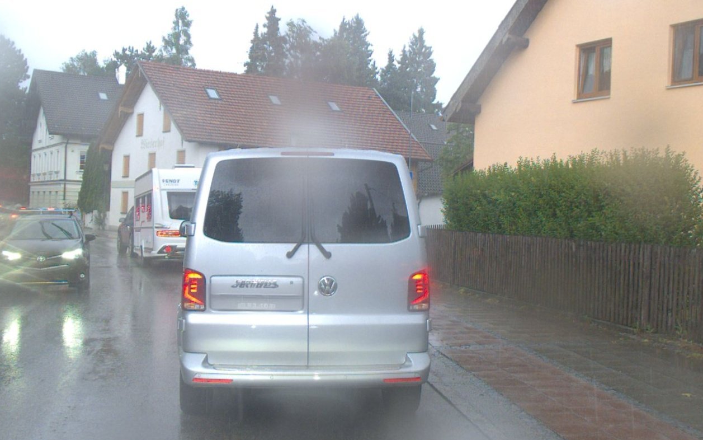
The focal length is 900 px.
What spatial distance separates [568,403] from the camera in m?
7.37

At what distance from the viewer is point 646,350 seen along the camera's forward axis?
9778 mm

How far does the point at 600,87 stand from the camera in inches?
952

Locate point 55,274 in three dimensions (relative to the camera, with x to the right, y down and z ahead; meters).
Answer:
(-5.87, 1.03, 17.59)

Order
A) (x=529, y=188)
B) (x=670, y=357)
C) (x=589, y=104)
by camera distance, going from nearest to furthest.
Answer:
(x=670, y=357) → (x=529, y=188) → (x=589, y=104)

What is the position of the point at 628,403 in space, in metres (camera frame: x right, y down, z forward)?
(2.21, 1.40, 7.36)

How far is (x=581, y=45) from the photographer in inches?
801

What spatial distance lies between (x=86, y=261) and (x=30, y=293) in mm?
1243

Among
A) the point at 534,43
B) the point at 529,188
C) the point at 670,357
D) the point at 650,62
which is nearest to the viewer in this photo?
the point at 670,357

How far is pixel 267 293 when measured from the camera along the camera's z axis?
6211mm

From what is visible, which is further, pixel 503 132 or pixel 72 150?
pixel 72 150

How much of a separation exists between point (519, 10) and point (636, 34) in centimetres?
313

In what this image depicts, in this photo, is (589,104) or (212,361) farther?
(589,104)

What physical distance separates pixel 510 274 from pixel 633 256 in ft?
12.4

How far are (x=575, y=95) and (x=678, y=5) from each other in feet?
10.2

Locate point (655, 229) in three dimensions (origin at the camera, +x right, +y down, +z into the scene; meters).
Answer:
(3.67, 0.11, 11.15)

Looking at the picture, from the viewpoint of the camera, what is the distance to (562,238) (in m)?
13.4

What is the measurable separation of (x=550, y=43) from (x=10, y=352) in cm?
1504

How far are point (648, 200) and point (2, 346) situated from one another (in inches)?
309

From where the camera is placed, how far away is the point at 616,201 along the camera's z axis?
12166 mm

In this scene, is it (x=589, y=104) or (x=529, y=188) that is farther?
(x=589, y=104)

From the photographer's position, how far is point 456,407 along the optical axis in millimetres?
6304

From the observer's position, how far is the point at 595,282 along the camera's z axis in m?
12.4
